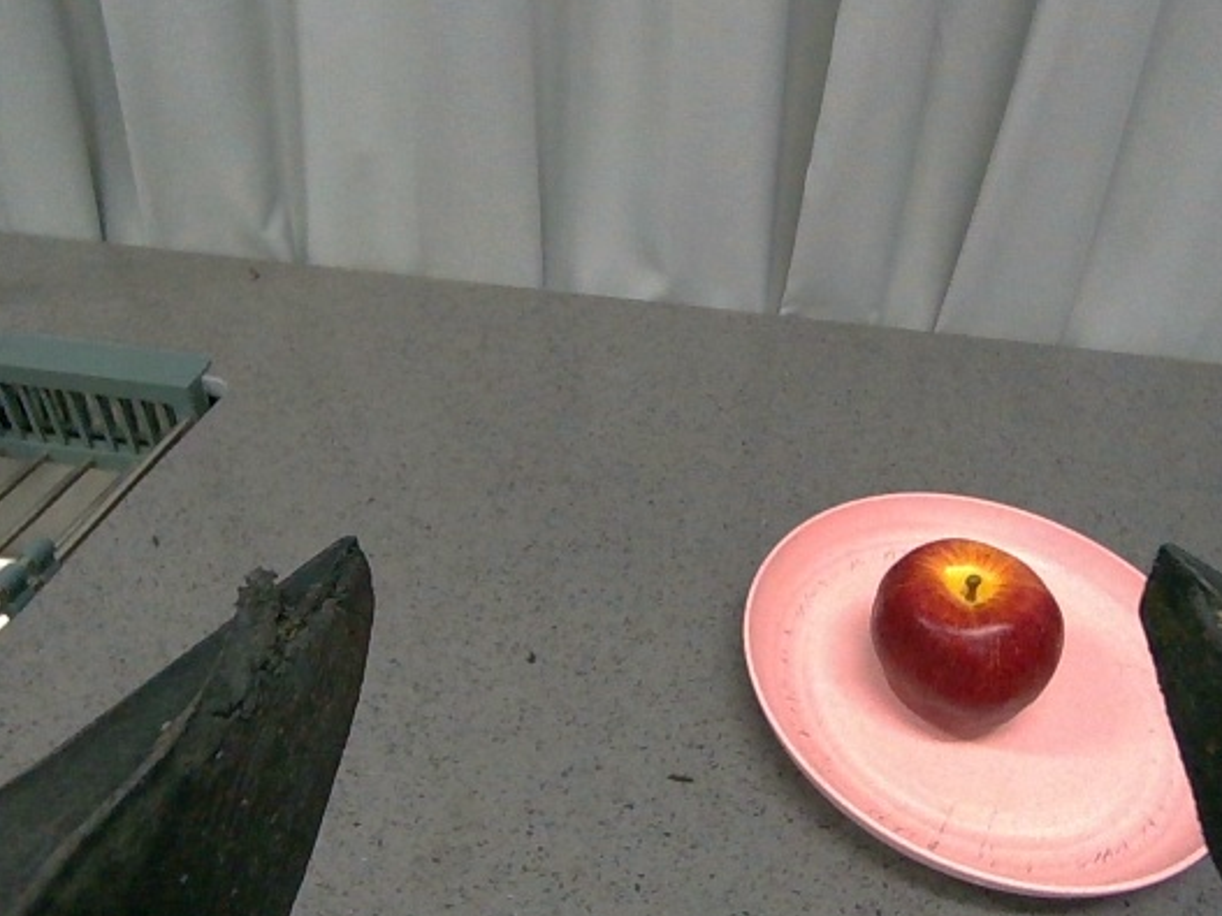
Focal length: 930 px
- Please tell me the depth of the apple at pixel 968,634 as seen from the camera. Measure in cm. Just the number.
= 38.5
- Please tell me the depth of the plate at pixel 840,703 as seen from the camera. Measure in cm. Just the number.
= 43.2
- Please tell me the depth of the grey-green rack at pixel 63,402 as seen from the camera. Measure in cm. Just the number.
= 65.7
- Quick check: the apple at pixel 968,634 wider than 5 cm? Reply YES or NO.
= YES
